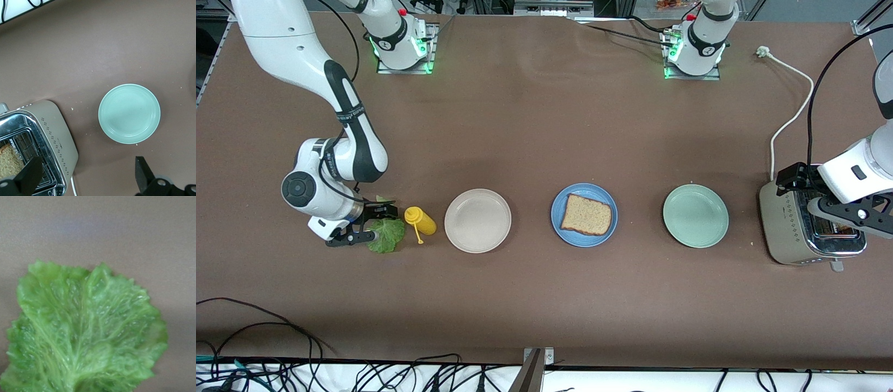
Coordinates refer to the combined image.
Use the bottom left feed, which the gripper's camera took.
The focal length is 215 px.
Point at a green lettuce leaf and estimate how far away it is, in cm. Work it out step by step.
Location: (81, 347)
Edges: (8, 350), (153, 375)
Apparent size = sqrt((153 - 8)^2 + (375 - 350)^2) = 147 px
Physical size ≈ 11.2 cm
Distance from the camera = focal length * physical size / apparent size = 215 * 11.2 / 147 = 16.4 cm
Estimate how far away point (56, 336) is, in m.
0.148
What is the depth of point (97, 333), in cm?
15.4
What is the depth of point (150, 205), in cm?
15.0
